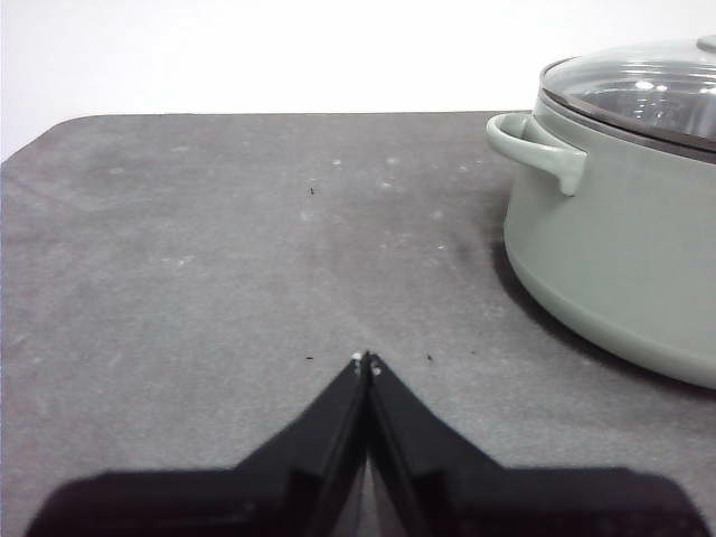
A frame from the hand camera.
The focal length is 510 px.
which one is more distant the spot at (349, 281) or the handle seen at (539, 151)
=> the spot at (349, 281)
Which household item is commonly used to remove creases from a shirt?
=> A clothes iron
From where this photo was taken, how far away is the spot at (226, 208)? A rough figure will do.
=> about 47 centimetres
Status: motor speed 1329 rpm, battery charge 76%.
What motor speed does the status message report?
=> The reported motor speed is 1329 rpm.
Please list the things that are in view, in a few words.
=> Pot with transparent lid, grey surface, black gripper
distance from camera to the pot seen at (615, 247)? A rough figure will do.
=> about 26 centimetres
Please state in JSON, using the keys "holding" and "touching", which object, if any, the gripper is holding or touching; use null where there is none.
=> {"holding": null, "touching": null}
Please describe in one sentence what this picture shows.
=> The picture shows a pale grey-green pot with a transparent lid at the right of a mottled grey surface, with dark gripper fingers in the foreground.
